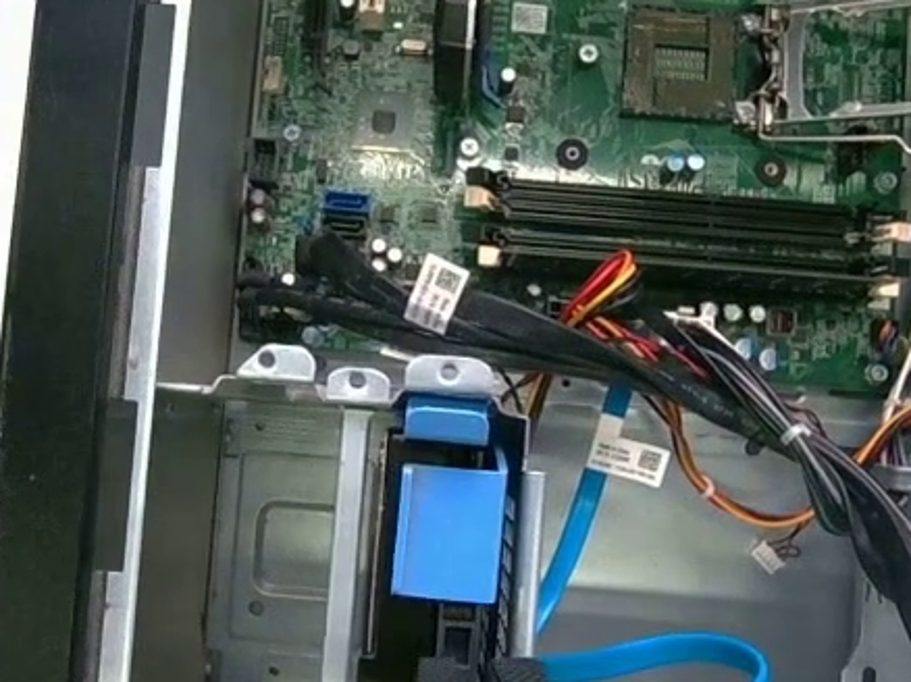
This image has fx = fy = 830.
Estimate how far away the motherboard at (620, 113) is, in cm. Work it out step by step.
True size ≈ 23.8 cm
Opposite edges: (259, 88), (900, 133)
Size in the image = sqrt((900 - 259)^2 + (133 - 88)^2) = 643 px
Depth = focal length * true size / size in the image = 830 * 23.8 / 643 = 30.7 cm
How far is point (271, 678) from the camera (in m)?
0.314
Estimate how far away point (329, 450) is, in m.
0.318
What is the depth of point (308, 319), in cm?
29.6
